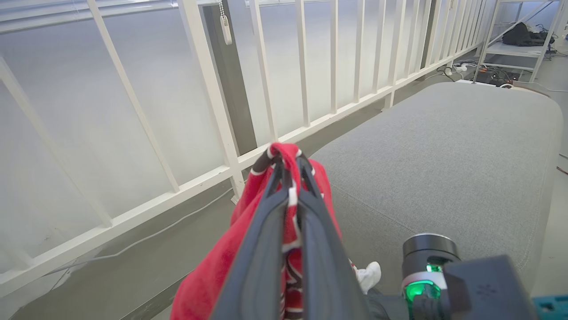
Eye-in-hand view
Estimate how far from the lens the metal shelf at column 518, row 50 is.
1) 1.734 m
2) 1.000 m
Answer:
1
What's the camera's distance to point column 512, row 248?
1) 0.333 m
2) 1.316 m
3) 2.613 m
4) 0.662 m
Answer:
1
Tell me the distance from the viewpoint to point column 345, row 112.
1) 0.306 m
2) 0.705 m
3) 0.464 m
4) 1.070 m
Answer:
4
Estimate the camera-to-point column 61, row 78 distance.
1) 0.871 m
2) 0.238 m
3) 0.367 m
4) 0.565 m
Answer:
4
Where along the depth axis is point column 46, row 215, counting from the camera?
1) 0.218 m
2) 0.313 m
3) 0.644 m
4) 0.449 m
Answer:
3
